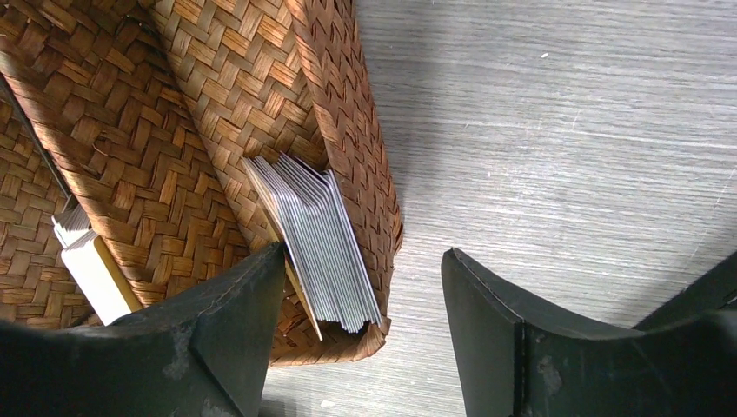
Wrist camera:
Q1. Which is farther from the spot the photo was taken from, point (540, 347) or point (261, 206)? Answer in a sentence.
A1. Point (261, 206) is the farther one.

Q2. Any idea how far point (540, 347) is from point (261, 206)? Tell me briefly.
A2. Estimated: 16.6 centimeters.

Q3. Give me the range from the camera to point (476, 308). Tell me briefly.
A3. Roughly 10.1 centimeters from the viewpoint.

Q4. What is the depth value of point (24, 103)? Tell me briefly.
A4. Depth: 11.5 centimeters.

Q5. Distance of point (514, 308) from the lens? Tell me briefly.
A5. Approximately 8.3 centimeters.

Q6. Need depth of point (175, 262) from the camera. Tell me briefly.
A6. Around 15.9 centimeters.

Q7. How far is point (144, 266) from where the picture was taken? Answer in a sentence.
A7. It's roughly 14.3 centimeters from the lens.

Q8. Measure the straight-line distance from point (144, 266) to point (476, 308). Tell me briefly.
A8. ~12.3 centimeters

